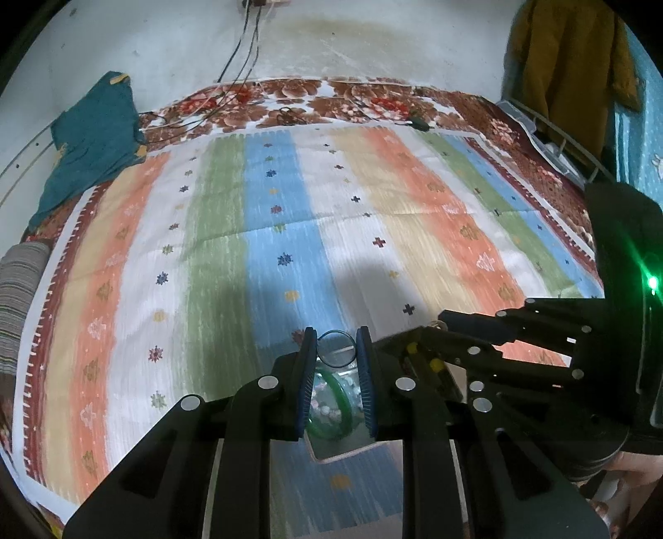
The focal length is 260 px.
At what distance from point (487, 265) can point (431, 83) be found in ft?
3.10

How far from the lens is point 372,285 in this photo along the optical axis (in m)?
0.34

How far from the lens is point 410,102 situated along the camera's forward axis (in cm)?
76.4

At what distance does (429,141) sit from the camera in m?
0.65

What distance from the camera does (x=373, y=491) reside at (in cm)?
17.3

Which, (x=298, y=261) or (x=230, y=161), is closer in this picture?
(x=298, y=261)

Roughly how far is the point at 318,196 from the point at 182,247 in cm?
25.0

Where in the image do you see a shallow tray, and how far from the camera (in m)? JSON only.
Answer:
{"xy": [352, 449], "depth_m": 0.209}

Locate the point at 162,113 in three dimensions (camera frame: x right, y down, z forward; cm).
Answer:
(-62.5, -57.7, 62.1)

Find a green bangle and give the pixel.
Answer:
(331, 404)

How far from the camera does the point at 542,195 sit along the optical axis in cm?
58.8

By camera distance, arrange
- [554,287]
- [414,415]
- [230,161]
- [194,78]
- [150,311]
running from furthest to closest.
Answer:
[194,78] > [230,161] > [554,287] > [150,311] > [414,415]

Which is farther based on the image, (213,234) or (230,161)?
(230,161)

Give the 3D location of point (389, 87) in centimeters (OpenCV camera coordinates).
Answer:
(21.2, -73.7, 79.6)

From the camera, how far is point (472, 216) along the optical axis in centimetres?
45.7

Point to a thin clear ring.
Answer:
(337, 348)

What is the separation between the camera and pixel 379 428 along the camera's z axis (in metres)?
0.06

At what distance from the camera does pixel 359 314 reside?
1.025 feet

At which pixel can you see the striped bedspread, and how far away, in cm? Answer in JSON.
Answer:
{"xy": [248, 231], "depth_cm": 37.7}

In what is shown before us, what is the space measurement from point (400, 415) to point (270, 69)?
1.04 metres

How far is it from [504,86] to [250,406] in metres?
1.53
